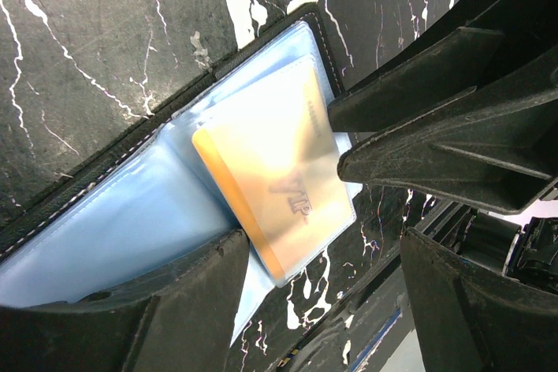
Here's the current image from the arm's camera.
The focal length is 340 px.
Q: Does reaching the glossy black-rimmed card holder at pixel [102, 236] mean moving the hand left or right?
A: Left.
